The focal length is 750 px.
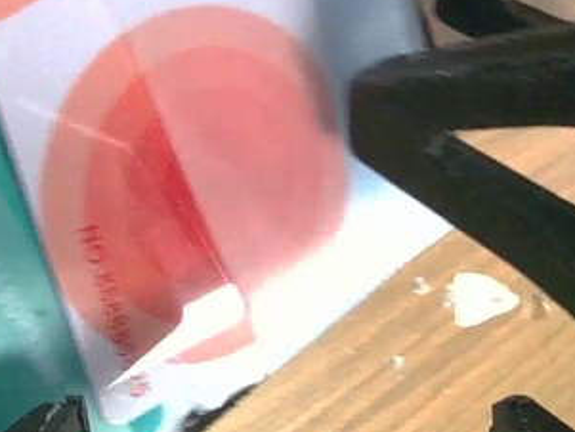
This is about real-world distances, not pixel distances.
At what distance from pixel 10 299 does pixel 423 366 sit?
0.103 meters

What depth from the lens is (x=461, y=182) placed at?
0.364ft

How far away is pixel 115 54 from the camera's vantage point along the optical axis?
0.334 ft

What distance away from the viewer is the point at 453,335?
0.591 ft

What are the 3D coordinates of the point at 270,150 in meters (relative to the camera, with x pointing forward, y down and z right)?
(0.122, -0.011, -0.003)

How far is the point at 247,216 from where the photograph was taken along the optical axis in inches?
4.76

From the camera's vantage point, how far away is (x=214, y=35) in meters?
0.111

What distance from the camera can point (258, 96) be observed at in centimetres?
11.9

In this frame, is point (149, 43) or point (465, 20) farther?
point (465, 20)

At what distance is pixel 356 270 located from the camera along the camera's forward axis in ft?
0.476

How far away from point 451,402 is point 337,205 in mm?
74

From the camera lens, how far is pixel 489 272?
187mm

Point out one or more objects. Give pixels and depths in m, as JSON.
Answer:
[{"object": "red-and-white card", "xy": [148, 132], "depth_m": 0.107}]

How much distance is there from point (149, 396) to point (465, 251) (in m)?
0.091

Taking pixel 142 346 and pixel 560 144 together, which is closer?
pixel 142 346

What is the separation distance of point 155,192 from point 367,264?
2.10 inches

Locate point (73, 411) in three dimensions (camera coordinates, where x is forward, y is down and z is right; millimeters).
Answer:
(98, 25, -28)

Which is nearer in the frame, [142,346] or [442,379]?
[142,346]
